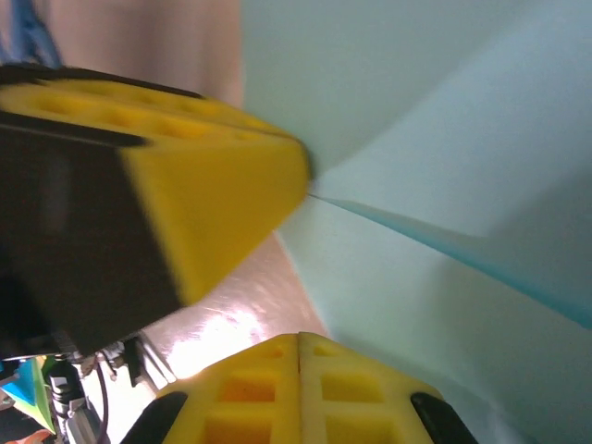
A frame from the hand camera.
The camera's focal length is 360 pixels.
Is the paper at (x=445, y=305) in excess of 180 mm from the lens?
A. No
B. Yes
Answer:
A
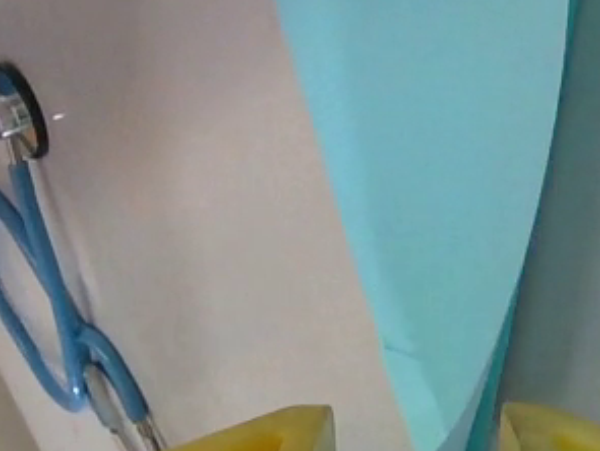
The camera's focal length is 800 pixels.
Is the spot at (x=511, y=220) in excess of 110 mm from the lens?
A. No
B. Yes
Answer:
B
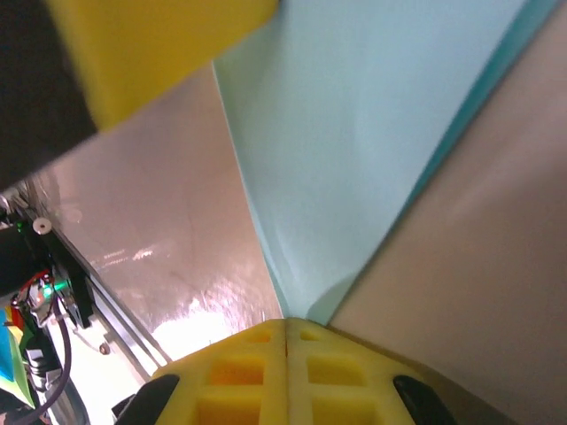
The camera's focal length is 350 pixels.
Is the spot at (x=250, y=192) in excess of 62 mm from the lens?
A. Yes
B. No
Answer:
A
